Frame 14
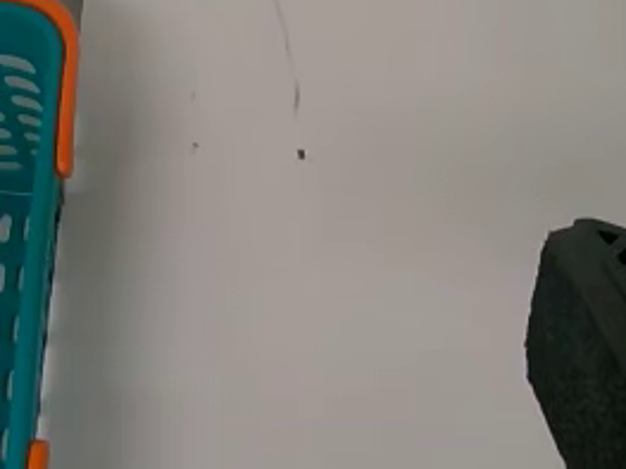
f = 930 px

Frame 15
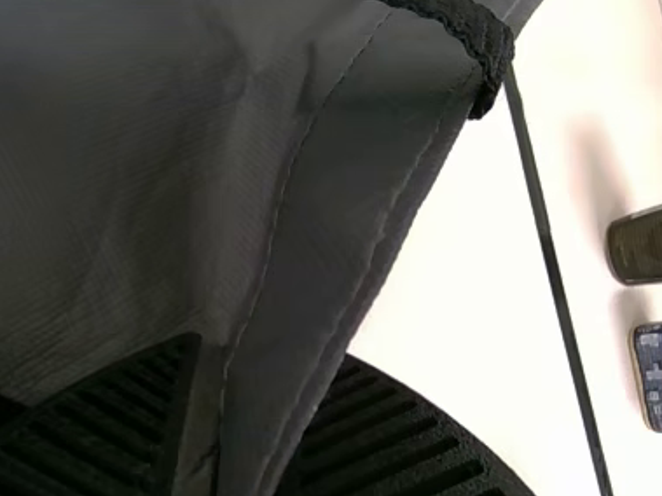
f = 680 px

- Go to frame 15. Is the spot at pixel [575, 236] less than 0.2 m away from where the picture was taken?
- Nope.
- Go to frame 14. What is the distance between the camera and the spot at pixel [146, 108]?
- 0.515 m.
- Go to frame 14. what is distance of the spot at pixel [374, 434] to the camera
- 0.447 m.
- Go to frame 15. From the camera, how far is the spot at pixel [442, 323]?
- 0.453 m.
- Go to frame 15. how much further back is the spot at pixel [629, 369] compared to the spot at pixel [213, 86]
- 0.367 m.
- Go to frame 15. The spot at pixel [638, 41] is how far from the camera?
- 0.710 m.
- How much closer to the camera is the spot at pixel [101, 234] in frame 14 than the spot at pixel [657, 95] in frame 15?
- 0.229 m.
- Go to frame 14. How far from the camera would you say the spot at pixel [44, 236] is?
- 0.425 m.
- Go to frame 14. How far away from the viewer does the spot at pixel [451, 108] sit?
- 0.524 m.
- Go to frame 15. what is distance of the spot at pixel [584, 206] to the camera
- 0.588 m.
